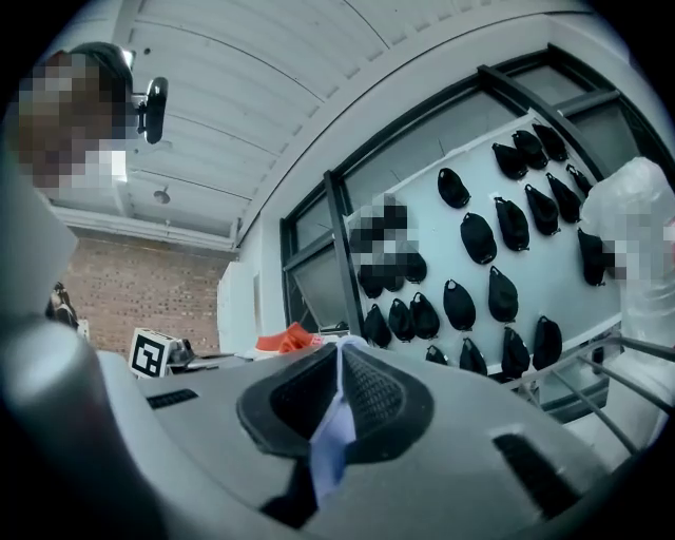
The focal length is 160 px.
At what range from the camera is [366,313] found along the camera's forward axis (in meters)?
1.05

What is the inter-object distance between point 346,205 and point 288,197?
30.63 inches

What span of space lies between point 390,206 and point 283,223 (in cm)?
151.4

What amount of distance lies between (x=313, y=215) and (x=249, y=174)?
36.69 inches

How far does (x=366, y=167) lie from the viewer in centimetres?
134.2

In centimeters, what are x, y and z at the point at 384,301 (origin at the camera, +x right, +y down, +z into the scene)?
(30.9, 24.1, 100.9)

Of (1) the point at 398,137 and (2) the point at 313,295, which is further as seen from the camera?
(2) the point at 313,295

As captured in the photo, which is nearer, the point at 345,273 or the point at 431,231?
the point at 431,231

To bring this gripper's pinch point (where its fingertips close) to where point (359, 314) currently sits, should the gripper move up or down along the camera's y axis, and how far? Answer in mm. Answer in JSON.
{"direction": "down", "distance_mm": 280}

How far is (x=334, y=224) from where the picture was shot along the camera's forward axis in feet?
4.18

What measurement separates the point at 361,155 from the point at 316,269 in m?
1.19

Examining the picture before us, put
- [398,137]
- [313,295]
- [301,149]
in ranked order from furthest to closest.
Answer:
[313,295]
[301,149]
[398,137]

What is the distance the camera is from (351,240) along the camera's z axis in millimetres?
1183

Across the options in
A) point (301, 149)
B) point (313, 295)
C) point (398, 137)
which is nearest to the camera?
point (398, 137)

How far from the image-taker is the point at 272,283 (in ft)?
5.51

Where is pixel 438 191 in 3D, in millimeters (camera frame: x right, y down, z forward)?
(615, -447, 827)

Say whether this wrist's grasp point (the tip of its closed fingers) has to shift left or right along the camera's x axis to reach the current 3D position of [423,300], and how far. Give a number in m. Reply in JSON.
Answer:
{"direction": "right", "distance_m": 0.478}

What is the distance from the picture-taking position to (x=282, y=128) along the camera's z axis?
119.4 centimetres

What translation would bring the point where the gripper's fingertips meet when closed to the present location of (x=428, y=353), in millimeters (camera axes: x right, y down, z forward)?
(507, 437, 628)

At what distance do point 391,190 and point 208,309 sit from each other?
2727 mm

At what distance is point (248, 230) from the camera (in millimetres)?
2320

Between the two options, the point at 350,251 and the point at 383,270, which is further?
the point at 350,251

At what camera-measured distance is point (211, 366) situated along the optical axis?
0.17 metres

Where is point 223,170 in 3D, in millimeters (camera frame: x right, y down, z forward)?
(-1308, -1078, 1427)

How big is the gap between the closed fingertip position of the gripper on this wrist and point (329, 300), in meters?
1.49

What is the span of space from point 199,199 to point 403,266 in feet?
8.41

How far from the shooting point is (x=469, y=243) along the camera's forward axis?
64.0cm
